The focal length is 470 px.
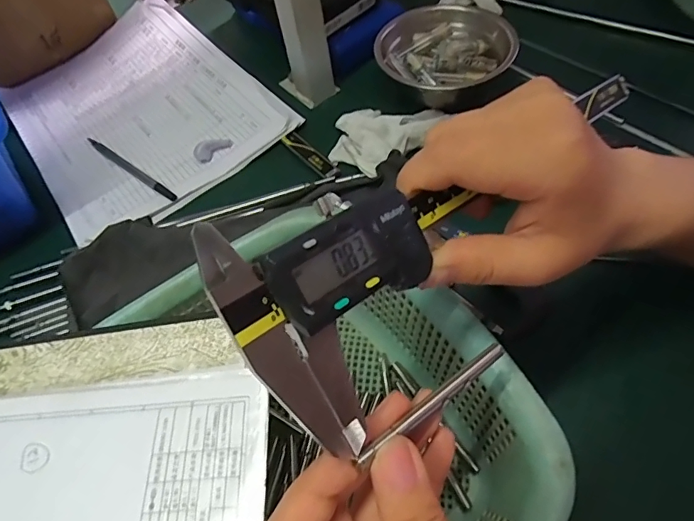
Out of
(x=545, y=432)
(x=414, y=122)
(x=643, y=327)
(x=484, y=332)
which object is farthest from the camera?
(x=414, y=122)

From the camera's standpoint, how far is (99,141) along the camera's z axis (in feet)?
1.568

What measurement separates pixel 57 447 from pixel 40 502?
23 millimetres

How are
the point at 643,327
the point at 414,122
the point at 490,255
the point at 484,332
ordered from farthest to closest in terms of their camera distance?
the point at 414,122 → the point at 643,327 → the point at 484,332 → the point at 490,255

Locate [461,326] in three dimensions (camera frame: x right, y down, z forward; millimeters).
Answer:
(61, 35, 247)

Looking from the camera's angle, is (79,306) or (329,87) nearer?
(79,306)

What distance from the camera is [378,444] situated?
0.521ft

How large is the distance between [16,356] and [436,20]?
1.461 ft

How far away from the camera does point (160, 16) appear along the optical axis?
54.7 cm

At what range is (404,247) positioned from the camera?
16.4 cm

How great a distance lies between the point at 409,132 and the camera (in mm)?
426

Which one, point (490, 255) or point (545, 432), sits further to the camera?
point (545, 432)

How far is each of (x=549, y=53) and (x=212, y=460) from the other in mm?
493

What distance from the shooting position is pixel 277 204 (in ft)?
1.309

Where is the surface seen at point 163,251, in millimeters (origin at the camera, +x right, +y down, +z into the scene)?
(-143, -7, 374)

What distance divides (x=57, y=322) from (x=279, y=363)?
0.975 ft

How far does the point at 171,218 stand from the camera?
41.2 cm

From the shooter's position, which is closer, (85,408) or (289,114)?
(85,408)

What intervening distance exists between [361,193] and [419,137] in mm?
83

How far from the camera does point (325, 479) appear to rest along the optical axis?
6.09 inches

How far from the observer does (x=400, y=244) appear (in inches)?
6.44

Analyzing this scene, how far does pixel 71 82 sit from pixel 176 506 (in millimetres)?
508

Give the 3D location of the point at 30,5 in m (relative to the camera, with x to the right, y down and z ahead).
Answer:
(-0.332, -0.269, 0.509)
